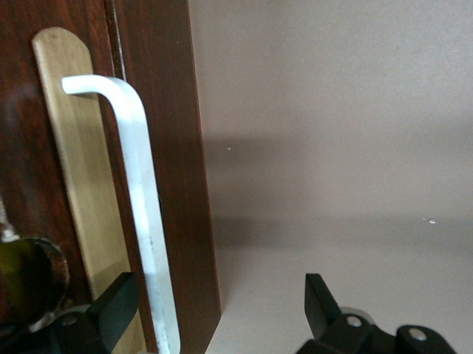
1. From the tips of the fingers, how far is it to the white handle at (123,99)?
113 mm
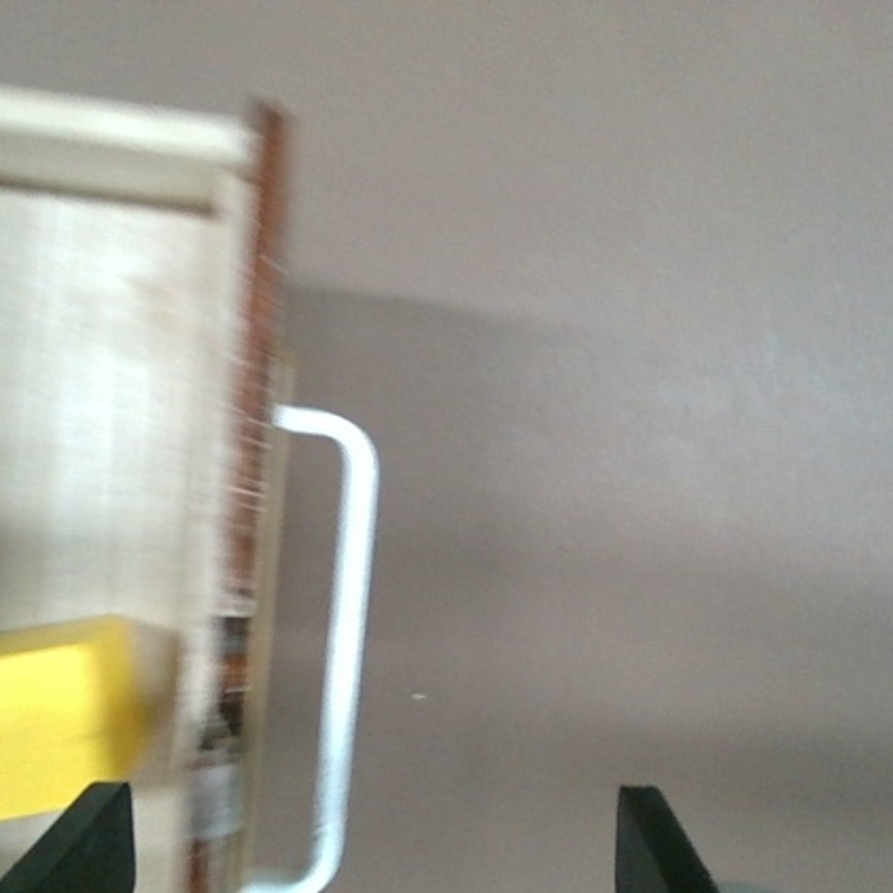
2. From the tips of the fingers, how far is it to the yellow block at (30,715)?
129 mm
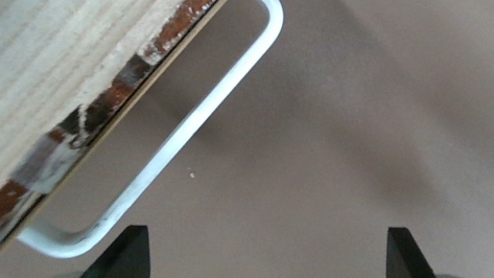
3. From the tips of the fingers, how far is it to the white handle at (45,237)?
106 mm
